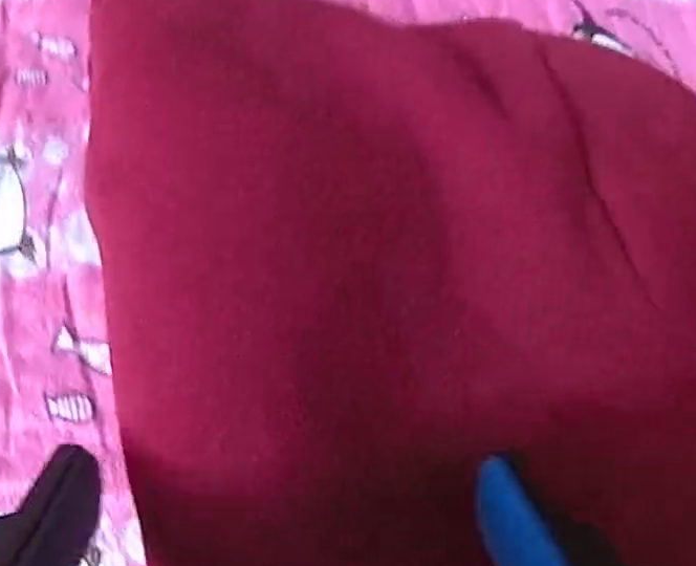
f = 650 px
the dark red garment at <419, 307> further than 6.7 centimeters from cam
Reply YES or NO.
YES
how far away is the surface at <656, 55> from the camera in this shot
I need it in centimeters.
29.3 centimeters
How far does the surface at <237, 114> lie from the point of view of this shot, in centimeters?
14.4 centimeters
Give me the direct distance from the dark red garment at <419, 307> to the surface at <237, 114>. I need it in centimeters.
6.1 centimeters
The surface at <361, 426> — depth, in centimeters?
11.7 centimeters
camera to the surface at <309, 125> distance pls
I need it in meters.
0.147 meters
